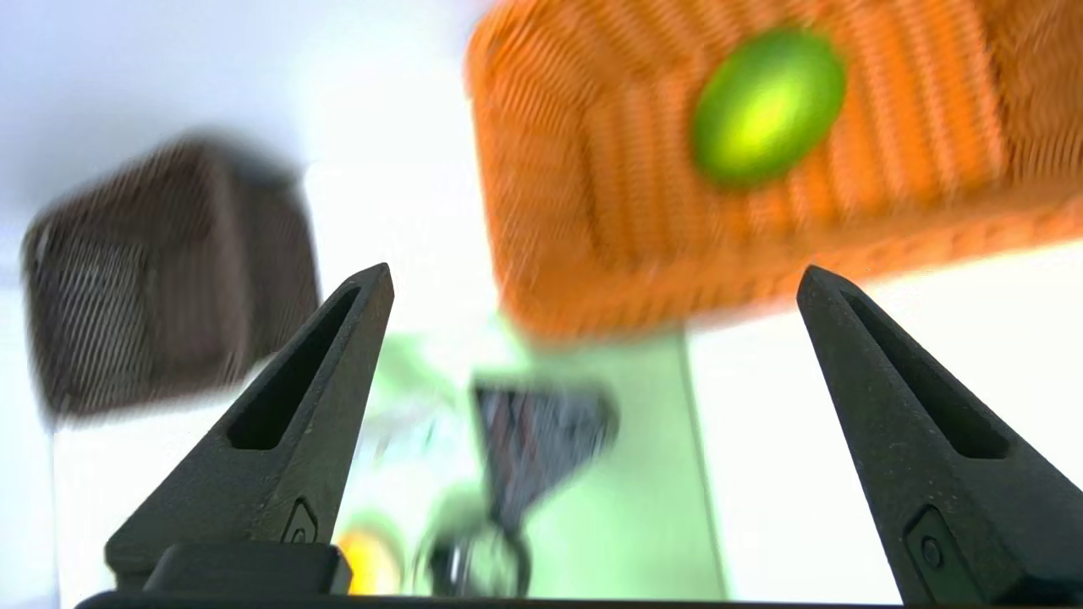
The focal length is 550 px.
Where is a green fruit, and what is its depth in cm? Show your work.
Location: (772, 96)
Opposite edges: (723, 63), (810, 150)
Span in pixels = √((810 - 723)² + (150 - 63)²) = 123 px
Actual span ≈ 6.3 cm
Distance from the camera = focal length × actual span / span in pixels = 550 × 6.3 / 123 = 28.2 cm
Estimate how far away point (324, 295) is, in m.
0.490
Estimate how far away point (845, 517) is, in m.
0.305
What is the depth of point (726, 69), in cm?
27.8
